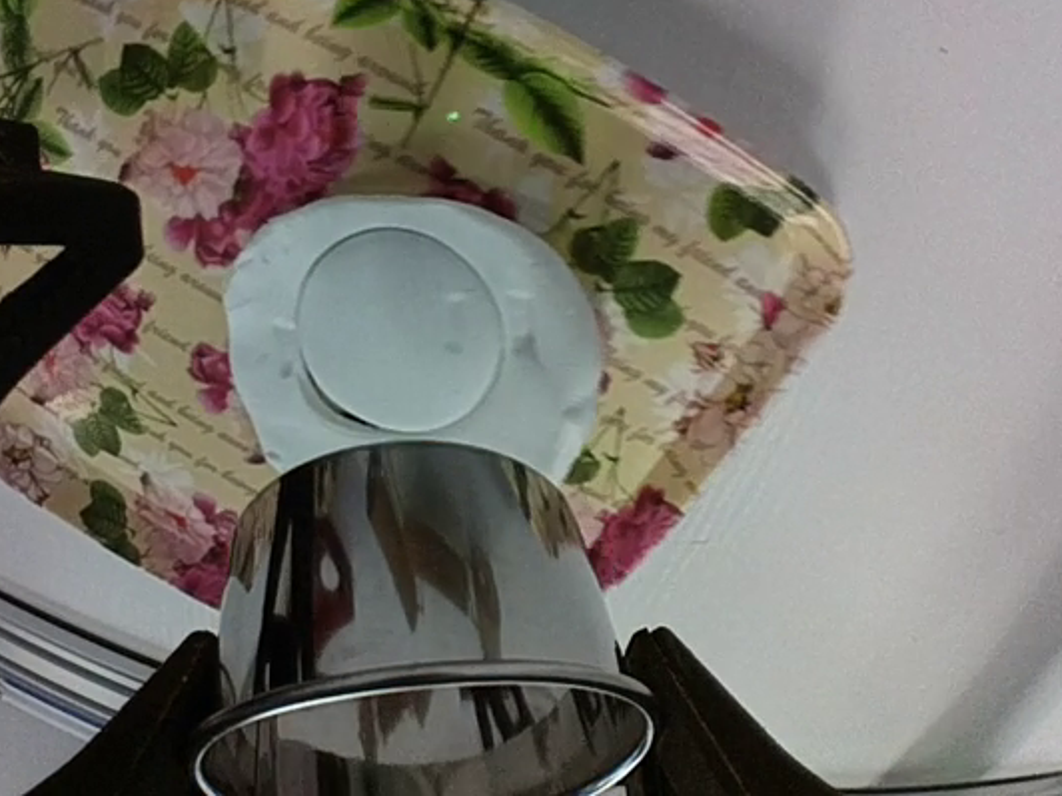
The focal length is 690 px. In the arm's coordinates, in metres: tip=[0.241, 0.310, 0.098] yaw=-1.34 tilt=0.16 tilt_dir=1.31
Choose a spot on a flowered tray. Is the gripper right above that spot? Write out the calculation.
Flowered tray: at (210, 46)
Where the gripper would land: (496, 387)
Offset right in the picture ≈ -0.074 m
Offset up in the picture ≈ 0.087 m
Picture right, in the arm's axes = (cos(yaw), sin(yaw)) = (cos(-1.34), sin(-1.34)) = (0.229, -0.973)
Picture up, in the arm's axes = (-sin(yaw), cos(yaw)) = (0.973, 0.229)
Move = offset right · picture right + offset up · picture up = -0.074 · (0.229, -0.973) + 0.087 · (0.973, 0.229) = (0.068, 0.092) m
Goal = tip + move = (0.241, 0.310) + (0.068, 0.092) = (0.309, 0.402) m
Length of the move = √(0.068² + 0.092²) = 0.114 m
Lined up (within 0.02 m)? 0.114 ≥ 0.02, so no
